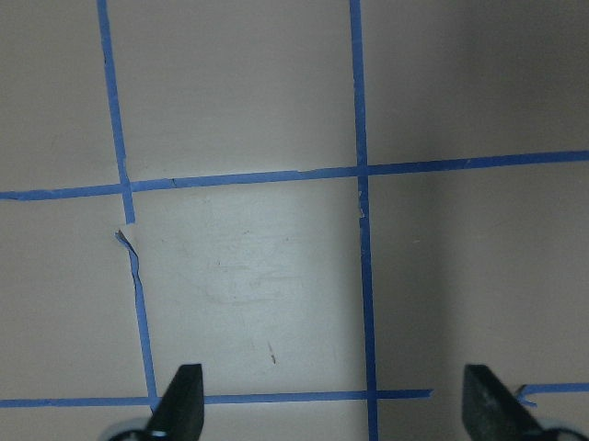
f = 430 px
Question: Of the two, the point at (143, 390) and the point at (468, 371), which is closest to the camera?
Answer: point at (468, 371)

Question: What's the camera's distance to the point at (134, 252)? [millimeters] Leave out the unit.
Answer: 450

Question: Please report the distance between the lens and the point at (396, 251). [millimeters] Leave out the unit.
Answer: 432

